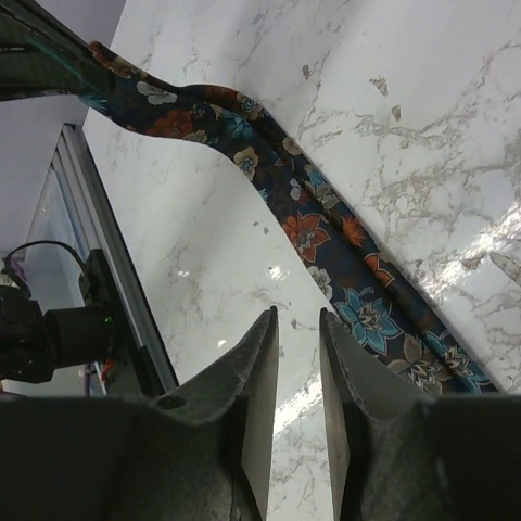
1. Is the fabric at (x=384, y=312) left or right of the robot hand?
In this image, the fabric at (x=384, y=312) sits on the gripper's right.
